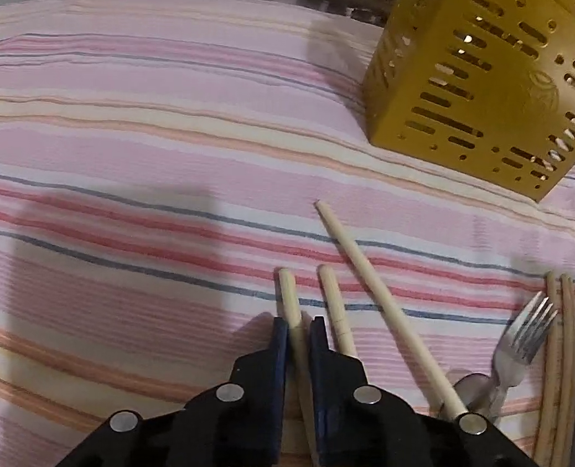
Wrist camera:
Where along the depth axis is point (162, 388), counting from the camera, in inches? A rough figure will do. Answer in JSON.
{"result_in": 4}

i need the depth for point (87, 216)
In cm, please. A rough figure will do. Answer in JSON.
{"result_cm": 13}

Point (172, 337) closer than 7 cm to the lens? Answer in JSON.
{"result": false}

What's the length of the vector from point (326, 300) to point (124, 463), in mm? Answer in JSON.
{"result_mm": 98}

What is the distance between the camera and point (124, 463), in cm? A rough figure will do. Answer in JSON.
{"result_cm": 5}

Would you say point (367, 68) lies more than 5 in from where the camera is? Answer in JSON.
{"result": true}

